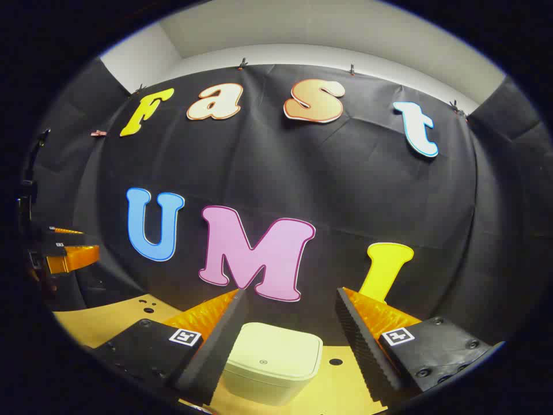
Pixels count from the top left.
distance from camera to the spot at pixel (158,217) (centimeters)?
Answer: roughly 56.4 centimeters
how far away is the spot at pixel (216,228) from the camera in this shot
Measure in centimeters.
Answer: roughly 54.0 centimeters
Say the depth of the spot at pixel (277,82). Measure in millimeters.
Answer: roughly 553 millimeters
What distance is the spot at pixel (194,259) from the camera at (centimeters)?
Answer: roughly 56.4 centimeters
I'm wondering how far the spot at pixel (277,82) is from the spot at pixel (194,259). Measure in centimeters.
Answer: roughly 78.7 centimeters
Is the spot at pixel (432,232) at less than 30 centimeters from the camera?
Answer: no
